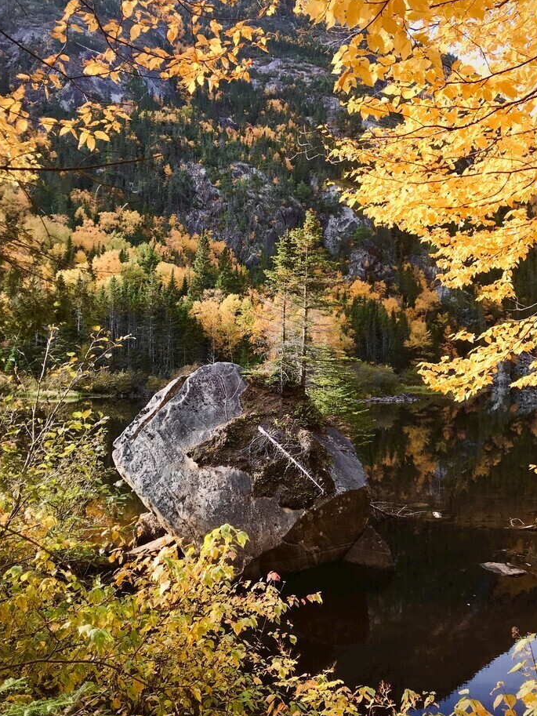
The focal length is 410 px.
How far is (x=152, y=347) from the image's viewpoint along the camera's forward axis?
4643 centimetres

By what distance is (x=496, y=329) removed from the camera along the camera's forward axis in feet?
14.1

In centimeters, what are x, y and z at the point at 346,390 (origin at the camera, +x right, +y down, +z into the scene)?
(278, 116, 1478)

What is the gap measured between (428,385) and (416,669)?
5.60m

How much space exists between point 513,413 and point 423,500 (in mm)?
28377

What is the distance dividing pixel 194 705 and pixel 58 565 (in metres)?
1.83

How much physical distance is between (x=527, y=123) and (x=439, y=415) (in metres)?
37.7

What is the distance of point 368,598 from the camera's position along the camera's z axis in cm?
914

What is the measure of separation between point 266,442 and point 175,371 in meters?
35.2

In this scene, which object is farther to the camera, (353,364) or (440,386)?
(353,364)

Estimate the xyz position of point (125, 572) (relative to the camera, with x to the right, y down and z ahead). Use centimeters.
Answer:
(-124, 185, 355)

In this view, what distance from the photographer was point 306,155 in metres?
4.71

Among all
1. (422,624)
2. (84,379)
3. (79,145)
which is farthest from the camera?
(422,624)

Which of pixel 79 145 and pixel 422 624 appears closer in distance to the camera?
pixel 79 145

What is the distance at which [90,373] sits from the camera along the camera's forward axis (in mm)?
4329

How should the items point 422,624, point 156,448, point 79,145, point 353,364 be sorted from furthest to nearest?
point 353,364
point 156,448
point 422,624
point 79,145

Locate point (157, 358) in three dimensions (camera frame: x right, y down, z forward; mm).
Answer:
(-12646, 116, 47264)

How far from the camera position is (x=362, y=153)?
3444mm

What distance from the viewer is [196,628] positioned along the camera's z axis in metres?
2.83

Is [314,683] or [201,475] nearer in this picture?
[314,683]

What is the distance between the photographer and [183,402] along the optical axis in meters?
11.4

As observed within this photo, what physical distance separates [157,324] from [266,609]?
145 ft

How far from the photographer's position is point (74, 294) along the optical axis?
2742 mm
